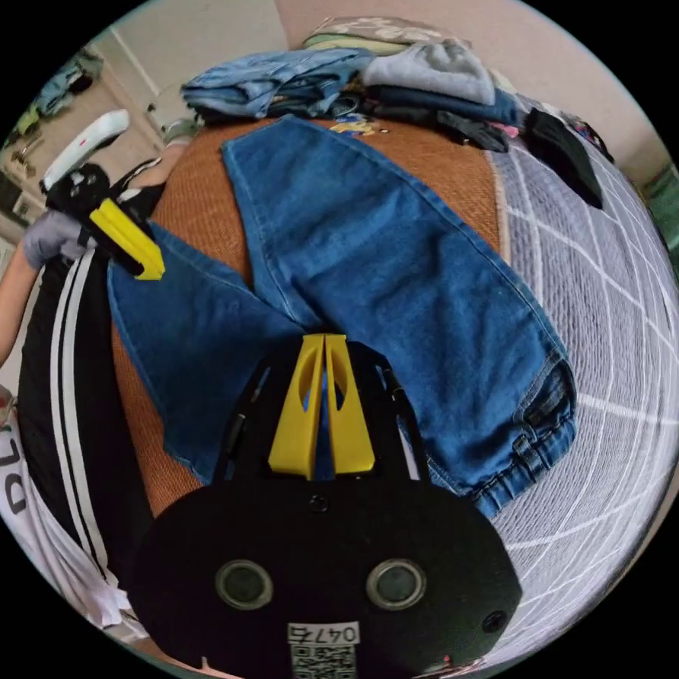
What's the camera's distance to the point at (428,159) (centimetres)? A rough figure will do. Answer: 24 cm.
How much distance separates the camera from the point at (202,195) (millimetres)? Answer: 287 mm.
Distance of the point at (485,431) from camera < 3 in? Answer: No.
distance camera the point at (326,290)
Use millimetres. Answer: 222 mm.
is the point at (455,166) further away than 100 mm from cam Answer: Yes.
